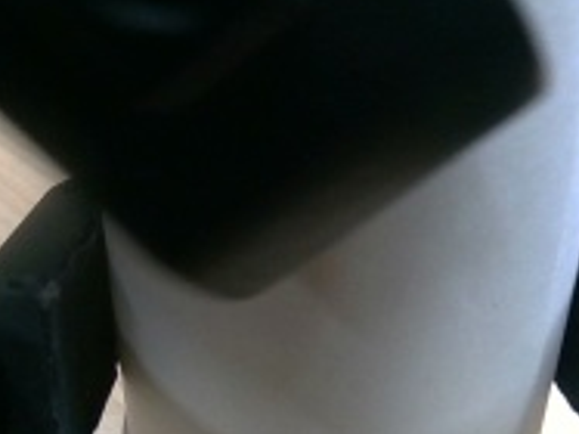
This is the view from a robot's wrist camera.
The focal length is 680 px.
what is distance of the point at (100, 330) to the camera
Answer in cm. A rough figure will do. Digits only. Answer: 8
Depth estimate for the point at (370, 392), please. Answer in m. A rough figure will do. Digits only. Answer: 0.07
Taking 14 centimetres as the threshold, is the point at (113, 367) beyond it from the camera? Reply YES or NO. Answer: NO
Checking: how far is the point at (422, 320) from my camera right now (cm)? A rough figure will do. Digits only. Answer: 6
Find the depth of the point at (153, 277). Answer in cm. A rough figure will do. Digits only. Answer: 7
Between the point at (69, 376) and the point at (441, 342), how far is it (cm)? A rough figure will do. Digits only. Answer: 4
